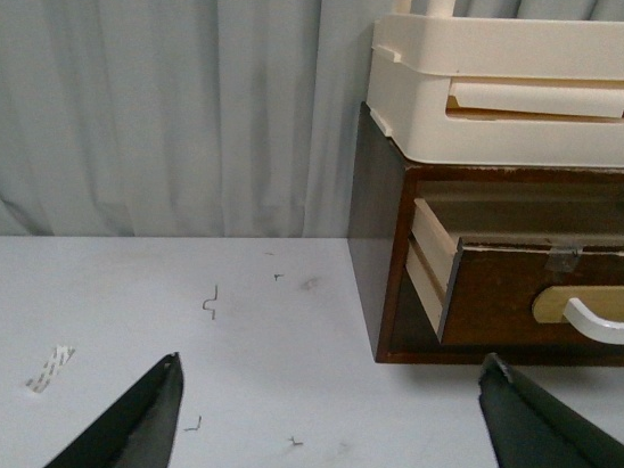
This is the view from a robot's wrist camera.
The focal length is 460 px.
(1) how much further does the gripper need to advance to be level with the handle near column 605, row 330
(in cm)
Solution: 13.4 centimetres along the approach axis.
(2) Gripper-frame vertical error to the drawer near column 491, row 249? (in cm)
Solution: Move 6.0 centimetres down.
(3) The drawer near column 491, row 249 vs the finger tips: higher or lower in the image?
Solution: The drawer near column 491, row 249 is higher in the image.
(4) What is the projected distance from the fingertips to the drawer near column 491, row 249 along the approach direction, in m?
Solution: 0.163 metres along the approach axis.
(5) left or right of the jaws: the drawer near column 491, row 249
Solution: Right, judging by the image.
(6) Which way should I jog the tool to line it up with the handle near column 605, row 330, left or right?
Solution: Right, judging by the image.
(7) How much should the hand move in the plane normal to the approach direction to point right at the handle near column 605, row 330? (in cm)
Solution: Go 18.5 centimetres right and 10.0 centimetres down.
